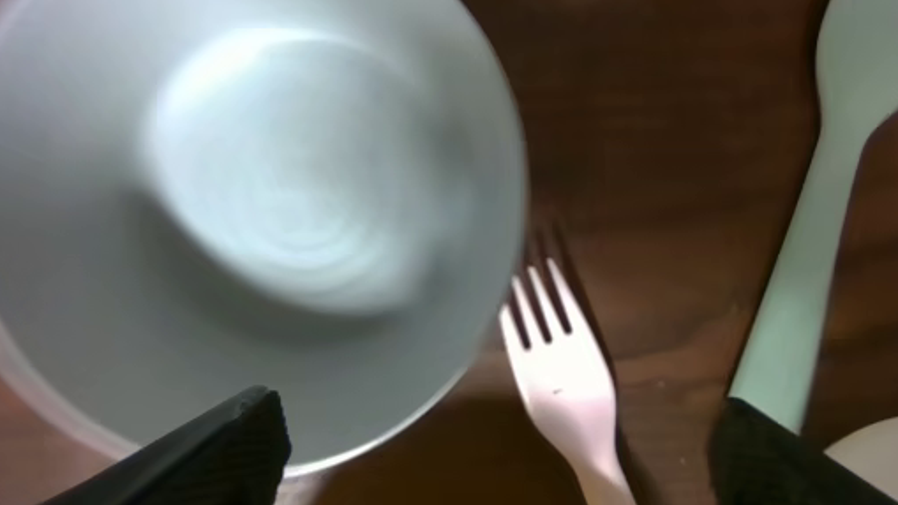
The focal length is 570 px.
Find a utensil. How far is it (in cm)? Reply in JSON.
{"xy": [881, 36], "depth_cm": 16.1}
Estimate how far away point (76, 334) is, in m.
0.128
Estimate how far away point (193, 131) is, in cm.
15.2
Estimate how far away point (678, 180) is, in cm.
16.3
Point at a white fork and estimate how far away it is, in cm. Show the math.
Location: (563, 382)
Edge pixels: (538, 429), (615, 398)
Size in the image = sqrt((615 - 538)^2 + (429 - 398)^2) = 83 px
Real size ≈ 2.4 cm
Depth = focal length * real size / size in the image = 570 * 2.4 / 83 = 16.5 cm
